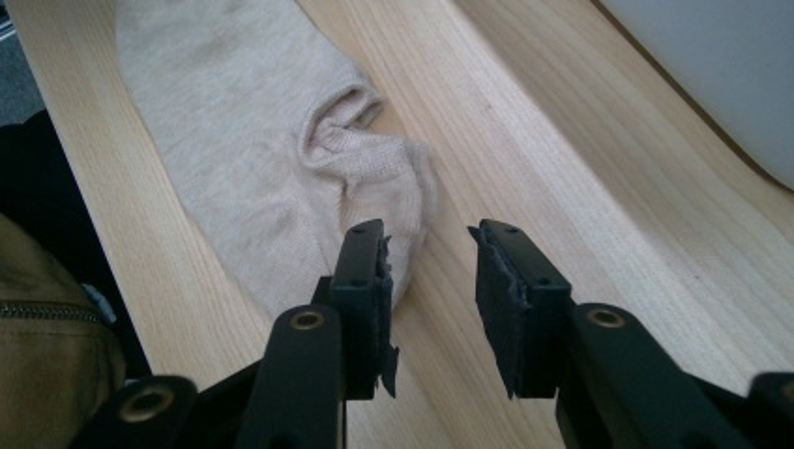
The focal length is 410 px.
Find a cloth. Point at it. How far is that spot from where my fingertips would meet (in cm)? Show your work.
Where the fingertips would meet: at (428, 248), depth ≈ 11.2 cm
Cloth: at (257, 101), depth ≈ 17.0 cm
Ahead = object depth - fingertip depth = 17.0 - 11.2 = 5.8 cm
Right of the fingertips ≈ -6.7 cm
Down from the fingertips ≈ -5.8 cm
Straight-line distance = √(ahead² + right² + down²) = √(5.8² + (-6.7)² + (-5.8)²) = 10.6 cm
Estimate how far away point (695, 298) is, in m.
0.135
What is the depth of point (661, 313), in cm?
13.5
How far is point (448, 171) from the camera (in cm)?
15.4
